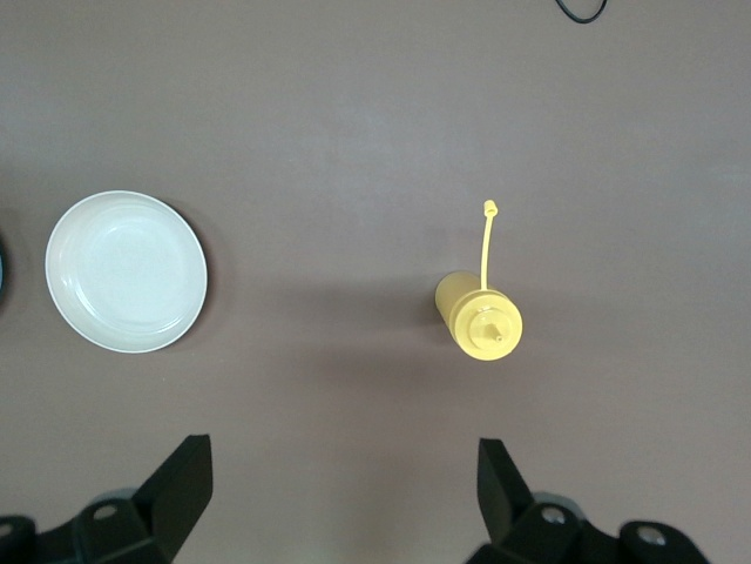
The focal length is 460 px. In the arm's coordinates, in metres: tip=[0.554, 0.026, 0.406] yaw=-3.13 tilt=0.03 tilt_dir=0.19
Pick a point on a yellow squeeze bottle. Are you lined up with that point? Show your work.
Yellow squeeze bottle: at (484, 320)
Going straight down, the gripper lands at: (374, 292)
Offset right in the picture ≈ 0.100 m
Offset up in the picture ≈ -0.002 m
Picture right, in the arm's axes = (cos(yaw), sin(yaw)) = (cos(-3.13), sin(-3.13)) = (-1.000, -0.012)
Picture up, in the arm's axes = (-sin(yaw), cos(yaw)) = (0.012, -1.000)
Move = offset right * picture right + offset up * picture up = 0.100 * (-1.000, -0.012) + (-0.002) * (0.012, -1.000) = (-0.100, 0.001) m
Target = tip + move = (0.554, 0.026) + (-0.100, 0.001) = (0.454, 0.027) m
Length of the move = sqrt((-0.100)^2 + 0.001^2) = 0.100 m
Lined up (within 0.02 m)? 0.100 >= 0.02, so no
